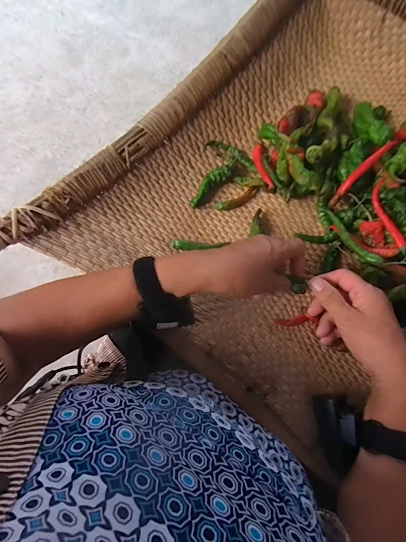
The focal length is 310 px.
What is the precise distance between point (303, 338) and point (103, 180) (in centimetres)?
33.9

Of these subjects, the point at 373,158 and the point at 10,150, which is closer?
the point at 373,158

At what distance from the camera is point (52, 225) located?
1.313ft

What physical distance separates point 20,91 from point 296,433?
1446 mm

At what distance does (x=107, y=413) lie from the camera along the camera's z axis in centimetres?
22.8

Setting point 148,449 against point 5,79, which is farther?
point 5,79

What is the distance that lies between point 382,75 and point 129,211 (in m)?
0.477

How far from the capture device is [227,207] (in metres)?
0.468

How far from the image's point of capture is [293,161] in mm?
446

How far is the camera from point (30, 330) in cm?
27.1

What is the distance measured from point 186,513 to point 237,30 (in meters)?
0.564

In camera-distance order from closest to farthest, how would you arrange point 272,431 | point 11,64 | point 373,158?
point 272,431 → point 373,158 → point 11,64

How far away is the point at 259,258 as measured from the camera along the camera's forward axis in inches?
12.18

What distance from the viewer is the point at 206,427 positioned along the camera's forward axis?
26.2cm

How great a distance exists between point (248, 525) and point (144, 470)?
75 mm

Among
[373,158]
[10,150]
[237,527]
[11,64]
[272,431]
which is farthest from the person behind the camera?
[11,64]

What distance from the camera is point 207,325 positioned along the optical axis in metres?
0.392

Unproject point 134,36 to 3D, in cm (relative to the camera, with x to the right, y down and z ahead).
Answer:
(-29.5, -101.0, 135.1)

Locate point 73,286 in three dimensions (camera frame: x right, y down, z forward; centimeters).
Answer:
(-12.1, 1.5, 29.2)

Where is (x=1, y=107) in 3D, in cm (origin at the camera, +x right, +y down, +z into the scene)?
(-76.0, -61.7, 118.1)

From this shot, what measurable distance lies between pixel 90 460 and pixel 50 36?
1742 mm

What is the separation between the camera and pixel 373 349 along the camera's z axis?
0.304 m

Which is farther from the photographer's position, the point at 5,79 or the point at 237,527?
the point at 5,79
